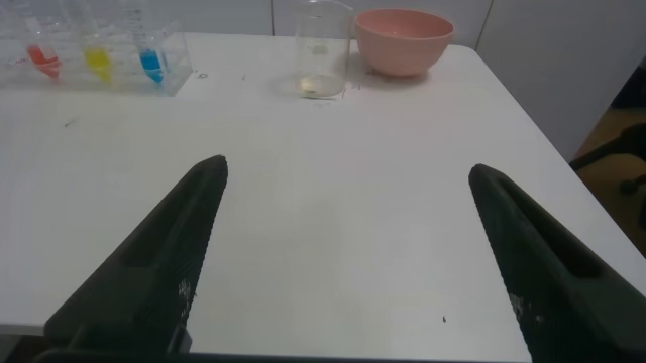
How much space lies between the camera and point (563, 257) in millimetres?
79

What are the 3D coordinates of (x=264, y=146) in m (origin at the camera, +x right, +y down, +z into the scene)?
(-0.063, -0.043, 0.369)

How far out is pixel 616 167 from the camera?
1.367 meters

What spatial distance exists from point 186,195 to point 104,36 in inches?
17.66

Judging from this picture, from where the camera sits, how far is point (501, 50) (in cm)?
65.8

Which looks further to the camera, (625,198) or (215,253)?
(625,198)

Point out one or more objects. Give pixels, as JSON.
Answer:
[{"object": "beaker", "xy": [323, 50]}]

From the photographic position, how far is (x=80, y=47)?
425mm

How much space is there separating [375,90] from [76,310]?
0.469m

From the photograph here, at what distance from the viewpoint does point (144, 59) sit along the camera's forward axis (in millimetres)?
427

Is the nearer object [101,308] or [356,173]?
[101,308]

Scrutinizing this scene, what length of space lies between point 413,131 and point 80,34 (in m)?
0.433

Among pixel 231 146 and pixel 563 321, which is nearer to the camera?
pixel 563 321

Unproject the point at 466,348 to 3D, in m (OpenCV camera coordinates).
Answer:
(0.096, 0.108, 0.214)

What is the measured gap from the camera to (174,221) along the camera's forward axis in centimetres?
8.6

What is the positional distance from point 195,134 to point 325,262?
0.753 feet

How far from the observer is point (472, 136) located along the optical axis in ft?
1.316

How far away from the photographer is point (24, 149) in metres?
0.352
